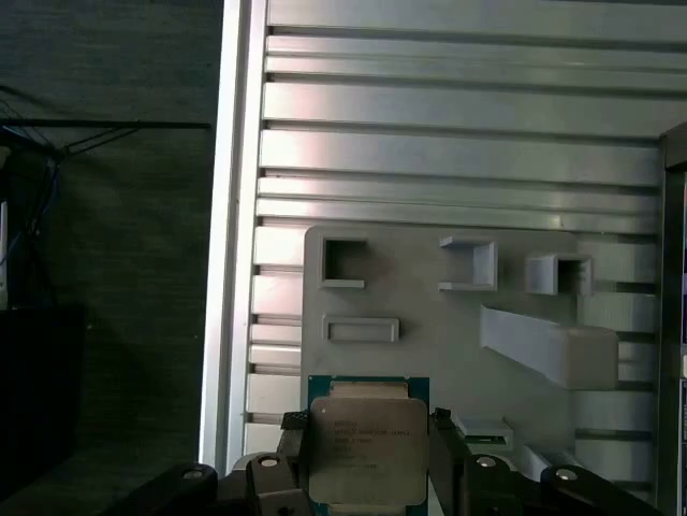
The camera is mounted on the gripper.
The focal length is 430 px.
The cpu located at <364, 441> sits 0.152 metres from the camera.
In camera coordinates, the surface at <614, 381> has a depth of 0.196 metres.
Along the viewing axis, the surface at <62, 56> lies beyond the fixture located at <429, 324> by 0.900 metres.
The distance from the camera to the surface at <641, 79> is 0.346 metres.
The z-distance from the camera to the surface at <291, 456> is 0.120 metres.
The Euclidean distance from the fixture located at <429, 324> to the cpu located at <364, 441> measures 0.195 metres.
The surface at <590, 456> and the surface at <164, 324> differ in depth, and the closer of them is the surface at <590, 456>.
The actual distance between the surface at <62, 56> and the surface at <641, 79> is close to 1.460 metres.
